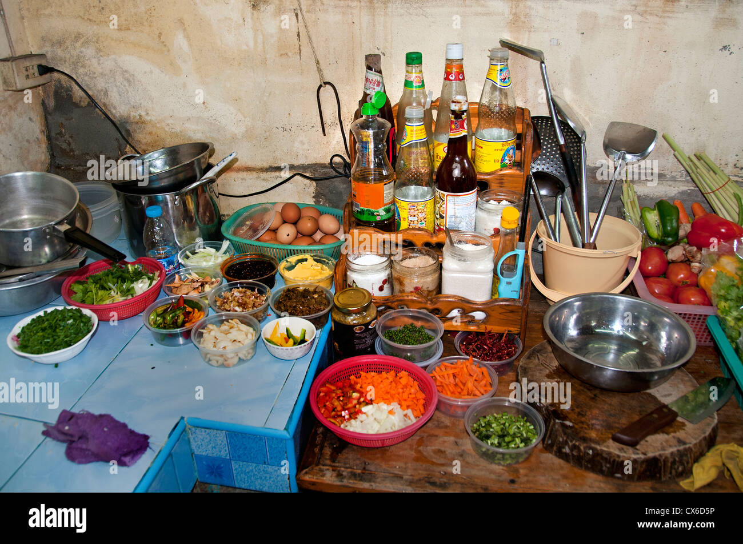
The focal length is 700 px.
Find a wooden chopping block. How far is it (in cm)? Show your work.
Pixel: (611, 416)
Edge pixels: (516, 378), (702, 455)
Span in pixels = √((702 - 516)² + (455 - 378)²) = 201 px
True span ≈ 32.6 cm
Depth = focal length × true span / span in pixels = 700 × 32.6 / 201 = 113.5 cm
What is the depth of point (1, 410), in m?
1.19
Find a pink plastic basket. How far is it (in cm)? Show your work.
Pixel: (374, 366)
Edge pixels: (311, 390), (437, 401)
Span in pixels = √((437 - 311)² + (401 - 390)²) = 126 px
True span ≈ 22.6 cm
Depth = focal length × true span / span in pixels = 700 × 22.6 / 126 = 125.6 cm
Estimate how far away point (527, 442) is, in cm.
116.0
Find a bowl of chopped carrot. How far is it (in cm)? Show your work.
Pixel: (373, 399)
Edge pixels: (309, 398), (437, 399)
Span in pixels = √((437 - 309)² + (399 - 398)²) = 128 px
True span ≈ 22.3 cm
Depth = focal length × true span / span in pixels = 700 × 22.3 / 128 = 122.0 cm
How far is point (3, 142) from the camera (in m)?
1.64
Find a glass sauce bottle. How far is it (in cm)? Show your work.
Pixel: (457, 177)
Edge pixels: (454, 229), (458, 96)
Span in pixels = √((458 - 454)² + (229 - 96)²) = 133 px
True span ≈ 25.7 cm
Depth = focal length × true span / span in pixels = 700 × 25.7 / 133 = 135.3 cm
